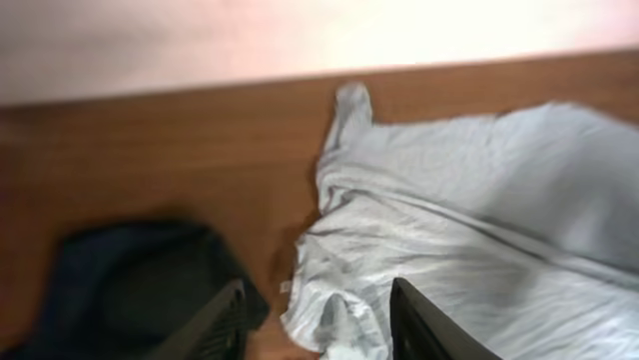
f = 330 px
The photo places point [566, 124] at a depth of 21 inches.
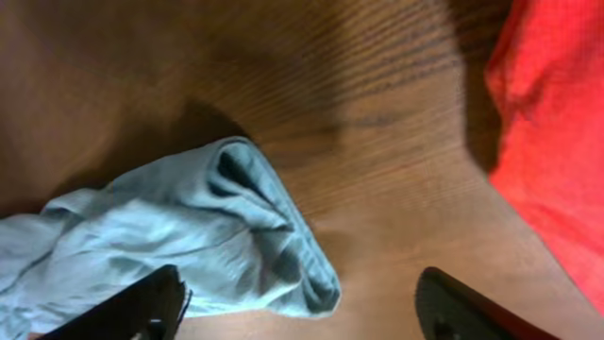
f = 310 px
The photo places point [246, 218] at a depth of 6 inches.
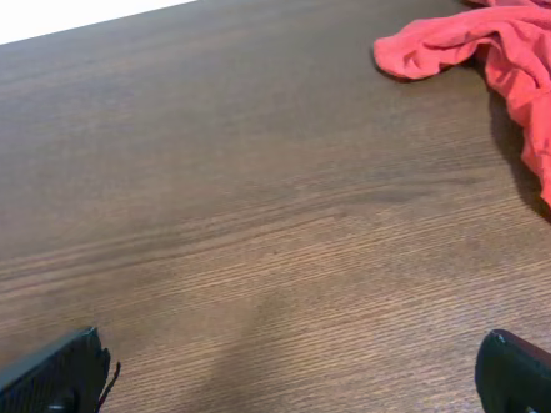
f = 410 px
The photo places point [184, 358] at a depth of 9 inches.
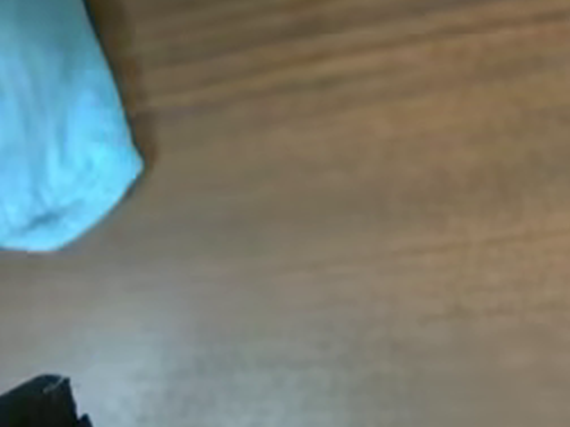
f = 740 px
The photo places point [394, 35] at a depth of 10 inches.
